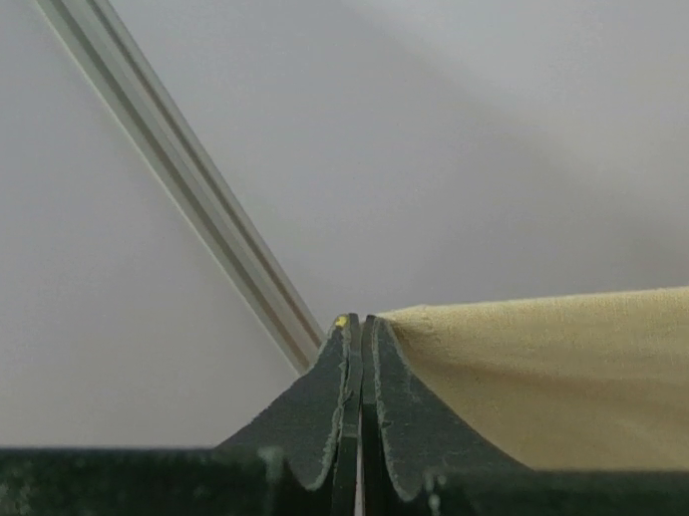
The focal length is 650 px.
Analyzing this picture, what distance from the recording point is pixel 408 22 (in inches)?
15.97

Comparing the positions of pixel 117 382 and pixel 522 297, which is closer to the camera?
pixel 117 382

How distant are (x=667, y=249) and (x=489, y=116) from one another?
16.6 cm

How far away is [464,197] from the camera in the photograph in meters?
0.477

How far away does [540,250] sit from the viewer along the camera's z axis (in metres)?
0.489

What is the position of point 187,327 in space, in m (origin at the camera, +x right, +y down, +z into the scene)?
(-0.122, 0.054, 0.514)

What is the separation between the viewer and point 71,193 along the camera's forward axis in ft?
1.450

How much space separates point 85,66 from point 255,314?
9.64 inches

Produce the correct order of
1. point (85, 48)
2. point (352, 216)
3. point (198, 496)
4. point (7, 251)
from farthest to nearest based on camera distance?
point (352, 216)
point (85, 48)
point (7, 251)
point (198, 496)

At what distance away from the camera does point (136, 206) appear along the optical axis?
48.5 centimetres

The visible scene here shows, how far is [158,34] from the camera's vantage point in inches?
18.10

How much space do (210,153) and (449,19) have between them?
0.713ft

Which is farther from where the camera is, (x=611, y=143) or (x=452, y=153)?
(x=452, y=153)

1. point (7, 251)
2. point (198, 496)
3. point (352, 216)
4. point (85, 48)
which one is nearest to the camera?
point (198, 496)

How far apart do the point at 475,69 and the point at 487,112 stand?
0.031 metres

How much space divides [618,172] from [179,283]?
334mm

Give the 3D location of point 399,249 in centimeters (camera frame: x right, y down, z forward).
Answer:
(4.5, -0.7, 52.7)

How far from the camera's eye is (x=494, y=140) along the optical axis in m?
0.441

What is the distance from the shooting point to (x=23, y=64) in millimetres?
423

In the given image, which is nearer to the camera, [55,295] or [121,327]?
[55,295]

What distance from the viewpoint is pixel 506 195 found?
46.7 centimetres

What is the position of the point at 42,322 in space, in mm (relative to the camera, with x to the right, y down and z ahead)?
(-190, 40, 414)

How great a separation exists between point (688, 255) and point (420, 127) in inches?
8.45
